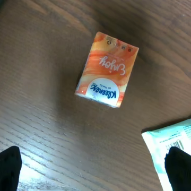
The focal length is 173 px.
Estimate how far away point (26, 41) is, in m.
0.209
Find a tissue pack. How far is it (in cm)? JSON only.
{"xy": [107, 70], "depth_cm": 19.2}
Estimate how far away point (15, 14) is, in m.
0.209
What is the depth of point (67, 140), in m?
0.209
